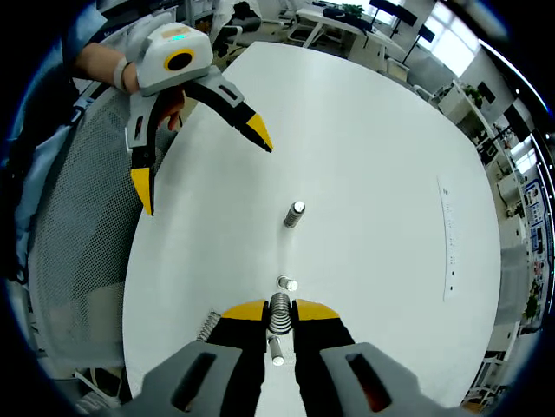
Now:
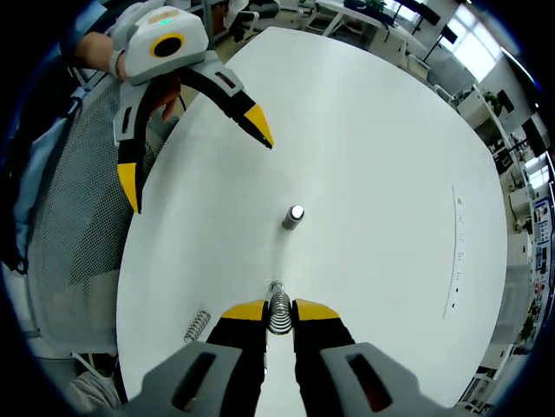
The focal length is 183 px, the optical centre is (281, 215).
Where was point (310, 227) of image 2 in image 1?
[310, 224]
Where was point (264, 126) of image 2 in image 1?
[265, 132]
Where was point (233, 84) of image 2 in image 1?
[235, 96]
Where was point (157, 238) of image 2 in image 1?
[162, 241]
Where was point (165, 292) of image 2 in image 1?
[171, 294]
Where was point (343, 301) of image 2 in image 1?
[347, 293]
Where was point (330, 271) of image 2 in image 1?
[332, 264]
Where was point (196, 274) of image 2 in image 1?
[203, 274]
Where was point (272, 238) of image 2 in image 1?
[275, 236]
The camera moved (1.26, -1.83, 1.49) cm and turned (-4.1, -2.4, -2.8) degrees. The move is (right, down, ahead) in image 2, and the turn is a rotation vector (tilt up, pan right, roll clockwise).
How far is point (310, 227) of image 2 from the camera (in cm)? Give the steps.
In image 1: (310, 224)
Lens distortion: small
Without the rotation = (310, 224) rotated by (4.1, 2.4, 2.8) degrees = (318, 213)
Shift in y = 213 - 227 = -14 px
Pixels from centre = 213 - 215 = -2 px
Depth = (focal length * move down - pixels from centre * move ahead) / shift = (183 * (-1.83) - (-2) * 1.49) / (-14) = (-334.89 - (-2.98)) / (-14) = -331.91 / (-14) = 23.7 cm
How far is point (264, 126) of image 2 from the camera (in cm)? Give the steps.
In image 1: (265, 132)
Lens distortion: too large to triangulate
Depth by eye ~ 17.4 cm
